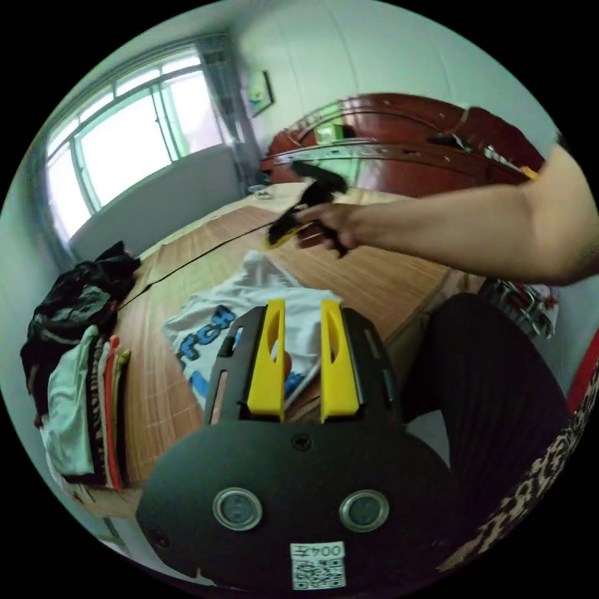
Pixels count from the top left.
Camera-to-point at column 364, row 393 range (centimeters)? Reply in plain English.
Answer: Somewhere near 6.6 cm.
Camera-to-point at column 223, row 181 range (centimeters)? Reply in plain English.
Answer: Somewhere near 194.8 cm.
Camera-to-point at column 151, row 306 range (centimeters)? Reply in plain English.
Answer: Somewhere near 56.6 cm.
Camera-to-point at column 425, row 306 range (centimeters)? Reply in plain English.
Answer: Somewhere near 35.3 cm.
